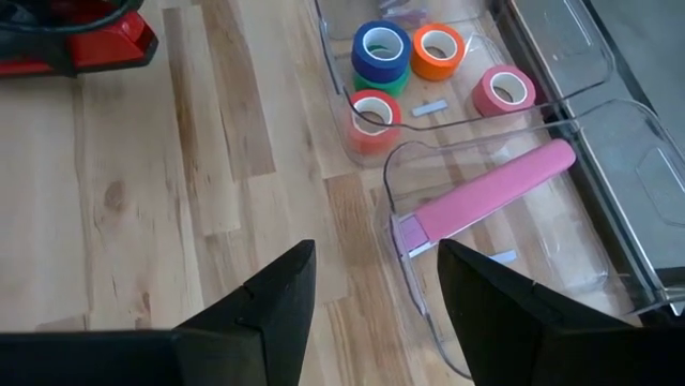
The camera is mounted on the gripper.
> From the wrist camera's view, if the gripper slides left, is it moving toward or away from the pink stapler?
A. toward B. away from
B
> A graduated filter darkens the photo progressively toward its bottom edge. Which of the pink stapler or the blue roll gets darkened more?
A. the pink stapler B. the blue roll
A
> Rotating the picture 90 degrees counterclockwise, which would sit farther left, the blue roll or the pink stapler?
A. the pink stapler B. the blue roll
B
